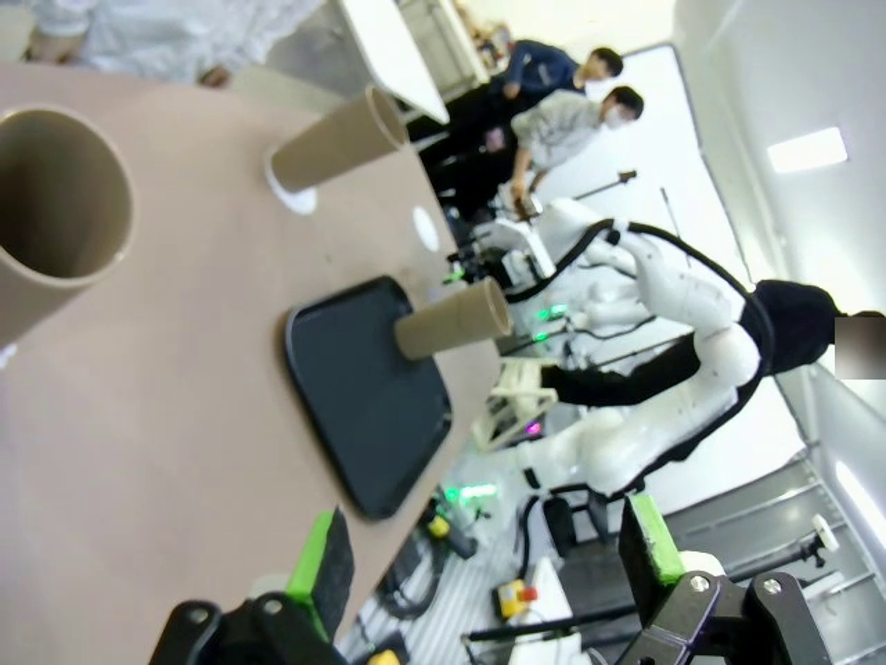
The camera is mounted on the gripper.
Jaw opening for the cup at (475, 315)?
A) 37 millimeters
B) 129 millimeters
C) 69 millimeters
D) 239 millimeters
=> C
